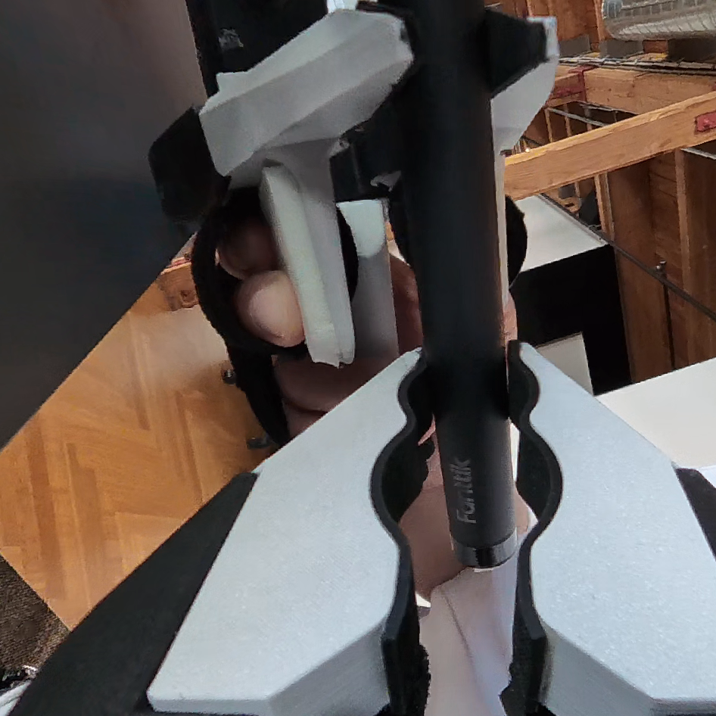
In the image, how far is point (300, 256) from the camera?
13.2 cm

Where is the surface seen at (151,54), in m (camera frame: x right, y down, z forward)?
(-0.067, -0.104, 0.243)

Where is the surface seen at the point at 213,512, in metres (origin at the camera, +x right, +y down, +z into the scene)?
(-0.019, 0.023, 0.091)

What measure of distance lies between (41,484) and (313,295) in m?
1.894

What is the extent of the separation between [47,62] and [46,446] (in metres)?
1.913

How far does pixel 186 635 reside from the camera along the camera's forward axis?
0.074 metres

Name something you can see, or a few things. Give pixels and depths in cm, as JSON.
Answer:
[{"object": "black screwdriver", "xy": [441, 89], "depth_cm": 10.0}]

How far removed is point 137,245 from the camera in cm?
17.2

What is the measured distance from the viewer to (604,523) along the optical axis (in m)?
0.078

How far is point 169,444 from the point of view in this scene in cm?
262.3

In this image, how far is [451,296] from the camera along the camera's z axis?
0.116 m

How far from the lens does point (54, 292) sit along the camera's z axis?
130 mm

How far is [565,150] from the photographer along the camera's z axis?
2810 millimetres
